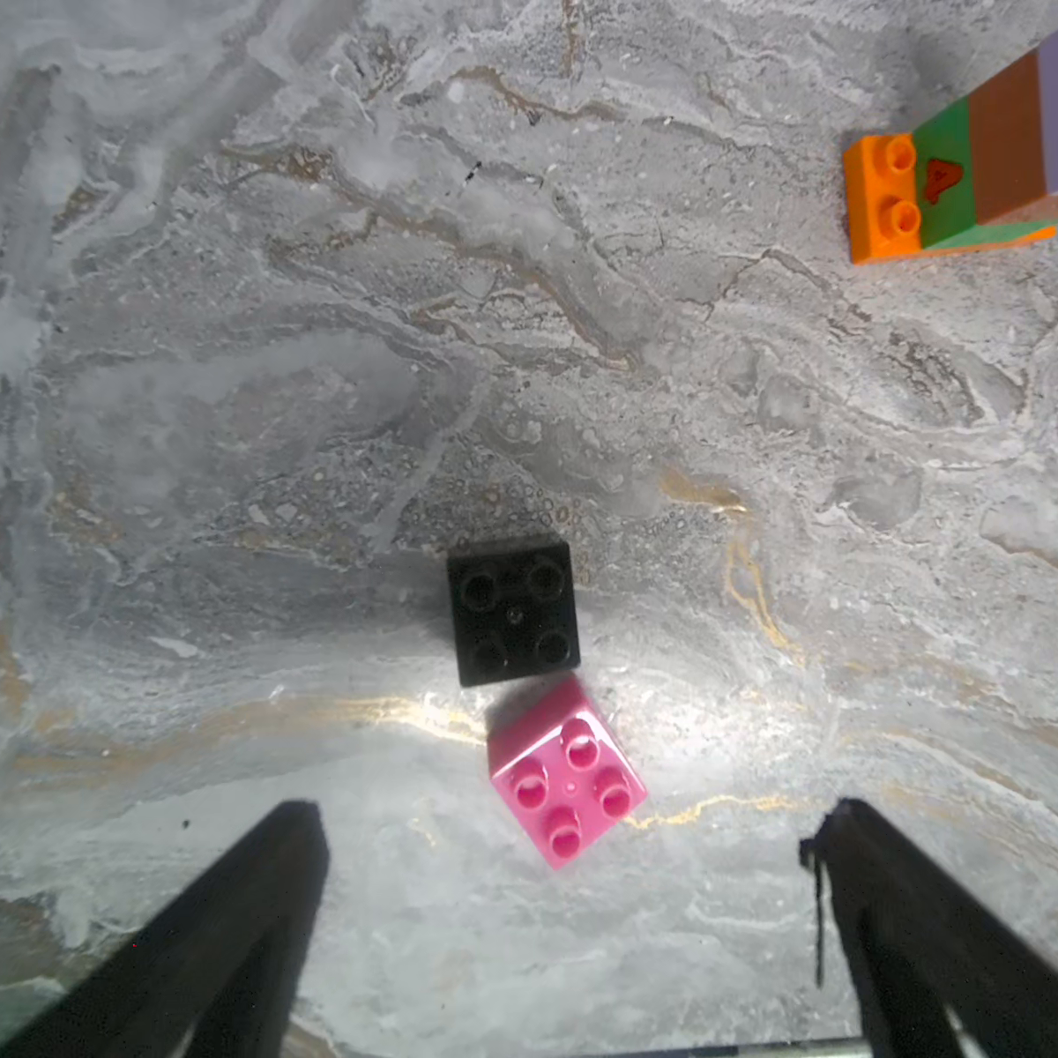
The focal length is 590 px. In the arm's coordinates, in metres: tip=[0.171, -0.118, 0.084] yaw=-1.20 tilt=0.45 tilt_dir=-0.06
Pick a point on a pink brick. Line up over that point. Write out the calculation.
Pink brick: at (567, 774)
Where the gripper would land: (530, 692)
Error right in the picture ≈ 0.010 m
Error up in the picture ≈ -0.022 m
Picture right, in the arm's axes = (cos(yaw), sin(yaw)) = (cos(-1.20), sin(-1.20)) = (0.362, -0.932)
Picture up, in the arm's axes = (-sin(yaw), cos(yaw)) = (0.932, 0.362)
Move = error right × picture right + error up × picture up = 0.010 × (0.362, -0.932) + (-0.022) × (0.932, 0.362) = (-0.017, -0.017) m
New position = tip + move = (0.171, -0.118) + (-0.017, -0.017) = (0.154, -0.135) m
Length of the move = √((-0.017)² + (-0.017)²) = 0.024 m
Lined up already (within 0.02 m)? 0.024 ≥ 0.02, so no
